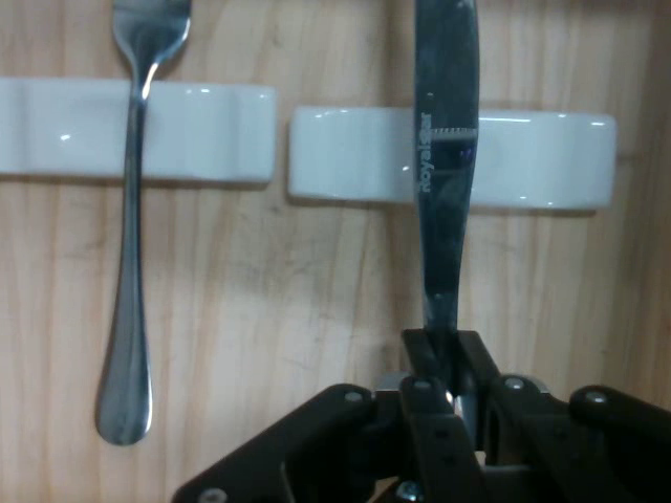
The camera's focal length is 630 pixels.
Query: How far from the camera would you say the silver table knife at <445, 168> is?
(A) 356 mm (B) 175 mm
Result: B
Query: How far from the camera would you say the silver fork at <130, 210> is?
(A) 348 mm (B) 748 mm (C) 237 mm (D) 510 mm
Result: C
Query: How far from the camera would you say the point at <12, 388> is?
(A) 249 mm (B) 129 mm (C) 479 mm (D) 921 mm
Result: A
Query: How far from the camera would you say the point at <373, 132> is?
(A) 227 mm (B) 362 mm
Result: A
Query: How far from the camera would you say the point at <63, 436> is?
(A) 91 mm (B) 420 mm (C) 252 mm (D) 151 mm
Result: C
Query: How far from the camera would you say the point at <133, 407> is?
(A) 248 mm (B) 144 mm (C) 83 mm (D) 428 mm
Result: A
